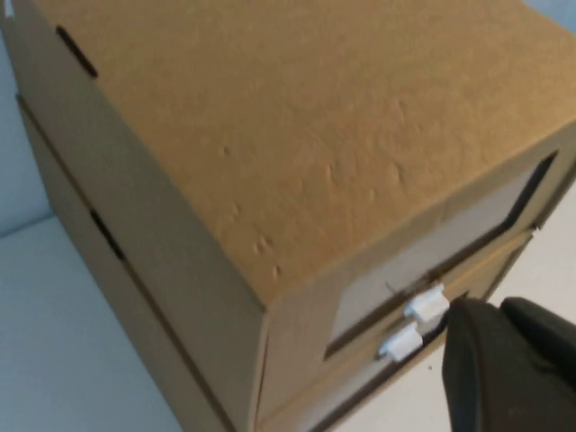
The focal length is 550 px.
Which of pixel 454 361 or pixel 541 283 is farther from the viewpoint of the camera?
pixel 541 283

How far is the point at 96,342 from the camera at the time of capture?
382 millimetres

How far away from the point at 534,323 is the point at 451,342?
19mm

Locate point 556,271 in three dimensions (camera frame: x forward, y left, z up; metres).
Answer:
(0.437, -0.211, -0.040)

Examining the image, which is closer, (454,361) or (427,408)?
(454,361)

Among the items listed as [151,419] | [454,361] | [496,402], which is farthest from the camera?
[151,419]

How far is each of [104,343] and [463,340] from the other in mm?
326

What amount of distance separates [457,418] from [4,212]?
38.6cm

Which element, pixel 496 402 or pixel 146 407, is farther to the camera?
pixel 146 407

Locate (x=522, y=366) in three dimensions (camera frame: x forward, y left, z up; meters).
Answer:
(0.088, -0.037, -0.023)

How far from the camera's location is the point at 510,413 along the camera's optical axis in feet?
0.248

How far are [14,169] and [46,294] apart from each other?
0.093m

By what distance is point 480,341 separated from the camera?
9.6 cm

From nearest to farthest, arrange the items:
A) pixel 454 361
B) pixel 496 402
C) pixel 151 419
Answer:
pixel 496 402 < pixel 454 361 < pixel 151 419

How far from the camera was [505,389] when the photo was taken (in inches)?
3.23

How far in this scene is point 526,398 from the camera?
0.261 ft

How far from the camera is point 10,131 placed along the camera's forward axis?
1.208ft

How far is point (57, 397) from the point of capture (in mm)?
357

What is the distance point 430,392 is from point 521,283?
119mm

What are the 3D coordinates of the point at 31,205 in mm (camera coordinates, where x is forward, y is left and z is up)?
(416, 195, 12)

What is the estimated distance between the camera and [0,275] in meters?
0.412

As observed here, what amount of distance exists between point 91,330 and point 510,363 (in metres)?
0.350

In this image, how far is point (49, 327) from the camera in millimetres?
387
